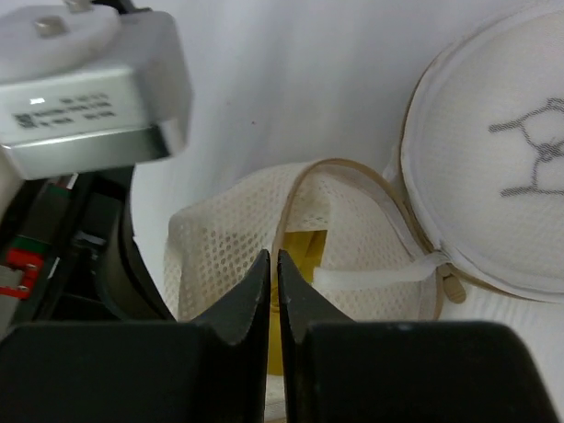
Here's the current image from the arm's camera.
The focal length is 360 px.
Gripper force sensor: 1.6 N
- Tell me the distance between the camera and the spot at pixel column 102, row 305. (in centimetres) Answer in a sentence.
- That's 13.4 centimetres.
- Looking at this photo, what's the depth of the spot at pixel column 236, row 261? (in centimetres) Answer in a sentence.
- It's roughly 20.5 centimetres from the lens.
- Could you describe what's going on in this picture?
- A dark two-fingered gripper reaches over an open white mesh pouch with tan trim, and something yellow shows inside it. The pouch's round flap lies open to the right with a dark line drawing on it. Blurry equipment fills the left side, and everything rests on a pale surface.
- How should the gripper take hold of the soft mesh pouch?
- Pinch the fabric gently and pull slowly so the mesh doesn't snag or tear.
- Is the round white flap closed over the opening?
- No, it's folded open.
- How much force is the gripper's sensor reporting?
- The gripper force sensor reads 1.6 N.
